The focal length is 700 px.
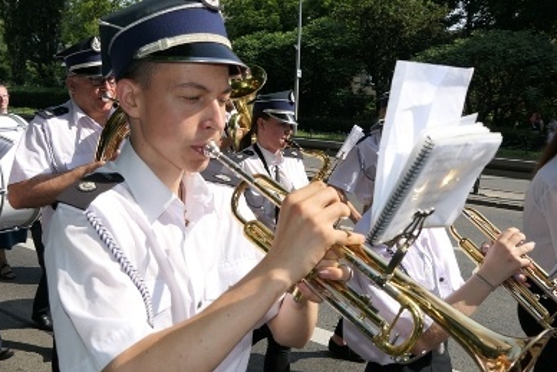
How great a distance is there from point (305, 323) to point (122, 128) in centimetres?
189

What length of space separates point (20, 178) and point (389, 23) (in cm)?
3097

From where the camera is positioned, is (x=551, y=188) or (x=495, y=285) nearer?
(x=495, y=285)

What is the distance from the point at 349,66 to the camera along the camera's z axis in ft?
117

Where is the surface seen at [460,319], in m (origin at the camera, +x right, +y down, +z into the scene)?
(0.49, 0.36, 1.93)

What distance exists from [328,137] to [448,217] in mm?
29874

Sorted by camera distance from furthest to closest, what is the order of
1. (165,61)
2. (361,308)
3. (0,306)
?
(0,306) → (361,308) → (165,61)

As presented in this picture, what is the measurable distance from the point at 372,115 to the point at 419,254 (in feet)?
109

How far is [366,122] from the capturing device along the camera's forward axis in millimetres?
34577

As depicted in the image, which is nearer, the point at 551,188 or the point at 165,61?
the point at 165,61

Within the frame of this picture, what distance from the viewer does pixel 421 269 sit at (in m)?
2.71

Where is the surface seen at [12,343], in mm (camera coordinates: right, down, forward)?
(-2218, 1316, 5709)

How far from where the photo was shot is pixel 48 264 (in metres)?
1.59

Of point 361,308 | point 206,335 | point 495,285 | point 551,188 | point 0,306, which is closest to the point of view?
point 206,335

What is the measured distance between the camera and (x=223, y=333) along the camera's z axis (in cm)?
139

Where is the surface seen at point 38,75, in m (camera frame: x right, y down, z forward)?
(-17.09, -7.86, 49.27)

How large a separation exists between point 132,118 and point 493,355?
115cm

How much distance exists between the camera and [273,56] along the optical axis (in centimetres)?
3766

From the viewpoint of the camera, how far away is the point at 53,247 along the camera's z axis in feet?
5.23

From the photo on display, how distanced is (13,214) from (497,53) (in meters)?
26.5

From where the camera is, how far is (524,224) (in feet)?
12.6

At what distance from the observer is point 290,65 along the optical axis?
37480mm

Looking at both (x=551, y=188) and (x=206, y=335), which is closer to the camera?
(x=206, y=335)
